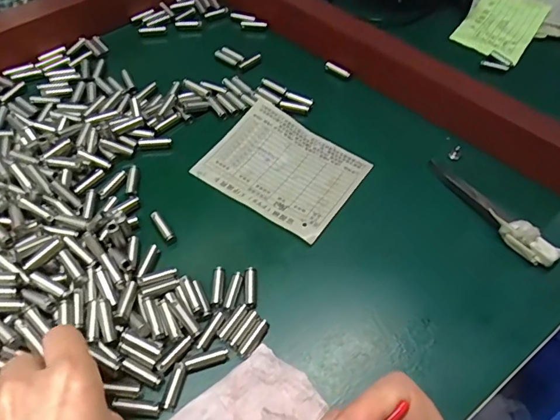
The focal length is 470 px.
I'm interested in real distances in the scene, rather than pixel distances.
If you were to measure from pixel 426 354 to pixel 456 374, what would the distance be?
0.02m

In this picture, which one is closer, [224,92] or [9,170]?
[9,170]

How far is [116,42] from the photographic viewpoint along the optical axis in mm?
428

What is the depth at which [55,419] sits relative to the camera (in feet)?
0.58

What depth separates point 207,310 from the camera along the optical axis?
0.28m

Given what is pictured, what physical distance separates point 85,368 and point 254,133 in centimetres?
22.2

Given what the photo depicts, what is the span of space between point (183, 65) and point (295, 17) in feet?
0.35

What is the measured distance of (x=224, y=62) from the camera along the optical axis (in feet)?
1.35

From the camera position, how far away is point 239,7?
45.5 centimetres

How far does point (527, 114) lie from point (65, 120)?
337mm

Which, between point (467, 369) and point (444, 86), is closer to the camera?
point (467, 369)

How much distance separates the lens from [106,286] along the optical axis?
278 millimetres

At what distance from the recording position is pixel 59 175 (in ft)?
1.06

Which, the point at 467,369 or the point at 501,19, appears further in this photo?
the point at 501,19

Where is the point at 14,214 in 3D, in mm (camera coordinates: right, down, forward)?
(-163, 3, 286)

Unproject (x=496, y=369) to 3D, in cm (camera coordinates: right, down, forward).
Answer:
(12.4, 9.2, 26.8)

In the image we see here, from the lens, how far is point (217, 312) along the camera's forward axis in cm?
28.1

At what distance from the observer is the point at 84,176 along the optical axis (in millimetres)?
335

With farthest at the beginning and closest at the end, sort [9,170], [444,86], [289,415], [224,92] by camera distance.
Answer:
[224,92] → [444,86] → [9,170] → [289,415]

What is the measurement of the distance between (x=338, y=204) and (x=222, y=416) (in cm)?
15.8

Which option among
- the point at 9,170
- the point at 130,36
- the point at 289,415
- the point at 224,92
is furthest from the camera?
the point at 130,36

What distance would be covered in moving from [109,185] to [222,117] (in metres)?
0.10

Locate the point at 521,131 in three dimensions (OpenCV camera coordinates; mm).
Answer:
(171, -56, 331)
